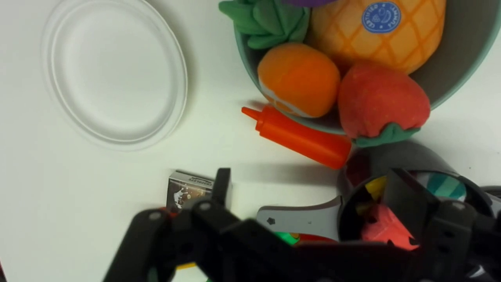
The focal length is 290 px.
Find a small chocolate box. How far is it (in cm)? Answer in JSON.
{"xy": [184, 194], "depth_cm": 34.3}
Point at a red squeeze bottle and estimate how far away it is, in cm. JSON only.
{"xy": [305, 137], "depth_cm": 27.9}
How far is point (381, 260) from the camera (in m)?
0.089
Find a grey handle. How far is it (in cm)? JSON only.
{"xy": [301, 219], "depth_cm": 25.9}
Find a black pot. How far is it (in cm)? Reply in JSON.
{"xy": [407, 154], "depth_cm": 24.7}
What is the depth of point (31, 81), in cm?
35.8
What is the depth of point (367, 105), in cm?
17.0
